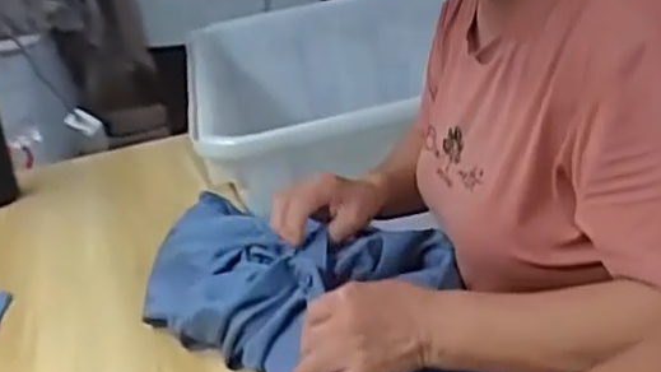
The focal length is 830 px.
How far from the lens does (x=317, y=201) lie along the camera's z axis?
76.0cm

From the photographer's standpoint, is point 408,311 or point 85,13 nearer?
point 408,311

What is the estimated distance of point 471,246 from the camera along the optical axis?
2.266 ft

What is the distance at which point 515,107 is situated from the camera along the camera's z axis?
27.01 inches

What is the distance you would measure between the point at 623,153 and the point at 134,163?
0.856 meters

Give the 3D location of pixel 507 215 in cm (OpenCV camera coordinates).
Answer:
(14.0, 2.4, 65.4)

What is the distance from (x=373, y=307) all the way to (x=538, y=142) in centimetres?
17.4

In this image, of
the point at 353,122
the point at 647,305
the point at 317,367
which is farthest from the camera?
the point at 353,122

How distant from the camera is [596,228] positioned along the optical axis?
57.2 cm

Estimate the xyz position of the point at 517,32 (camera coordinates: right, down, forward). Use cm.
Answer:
(15.0, -12.3, 65.7)

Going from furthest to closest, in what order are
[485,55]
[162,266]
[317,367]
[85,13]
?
[85,13], [162,266], [485,55], [317,367]

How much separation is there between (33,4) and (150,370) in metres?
1.771

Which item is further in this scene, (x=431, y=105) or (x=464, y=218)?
(x=431, y=105)

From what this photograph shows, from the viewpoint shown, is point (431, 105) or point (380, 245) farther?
point (431, 105)

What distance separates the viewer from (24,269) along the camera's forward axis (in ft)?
3.313

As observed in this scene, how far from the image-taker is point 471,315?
59.5cm

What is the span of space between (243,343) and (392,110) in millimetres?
430

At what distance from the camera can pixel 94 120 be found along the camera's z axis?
141.8cm

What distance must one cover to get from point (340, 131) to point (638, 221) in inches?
20.62

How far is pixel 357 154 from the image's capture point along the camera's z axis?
108.9 centimetres

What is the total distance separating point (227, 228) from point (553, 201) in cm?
33.8

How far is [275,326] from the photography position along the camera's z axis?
708 millimetres

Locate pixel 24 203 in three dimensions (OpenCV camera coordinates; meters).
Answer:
(-0.419, 0.023, 1.163)
